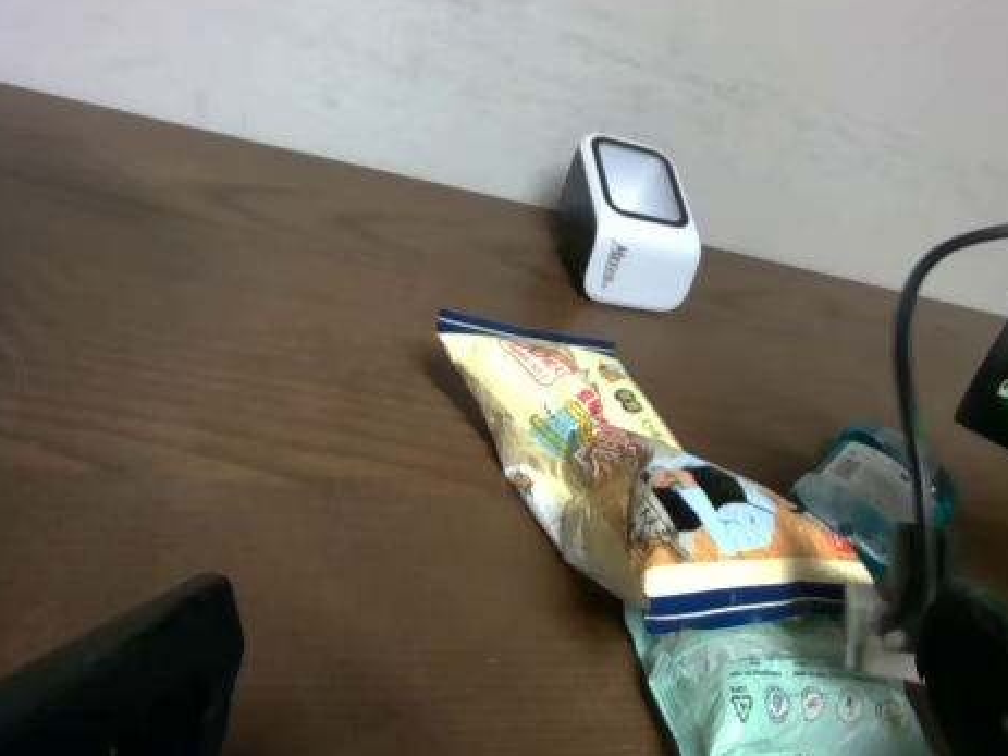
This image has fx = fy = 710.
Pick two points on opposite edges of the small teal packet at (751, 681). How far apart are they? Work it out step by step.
Real size ≈ 9.8 cm
Edges: (647, 681), (889, 681)
Size in pixels = 889 − 647 = 242 px
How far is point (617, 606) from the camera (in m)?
0.306
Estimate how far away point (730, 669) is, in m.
0.257
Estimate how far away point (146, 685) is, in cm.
7.6
